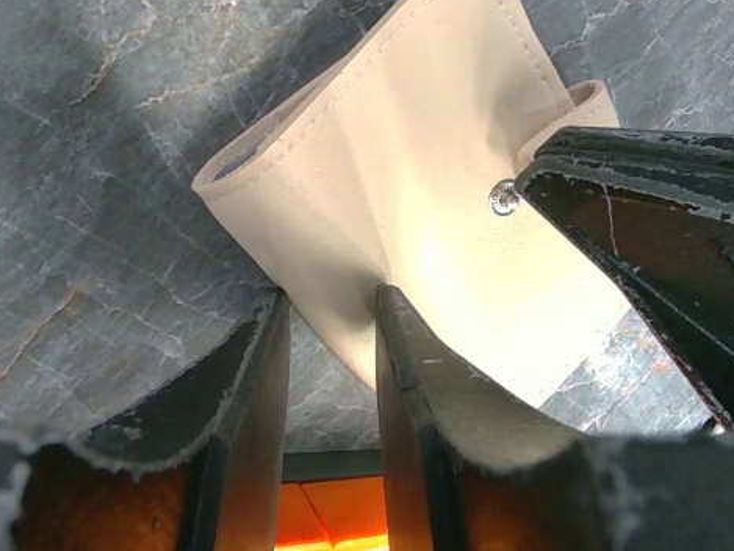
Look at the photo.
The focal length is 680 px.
**Would the tool's pointing direction hit within 5 centimeters of the beige card holder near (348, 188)? Reply YES or NO.**
YES

**how far do I still have to push forward to be even with the beige card holder**
0.7 centimeters

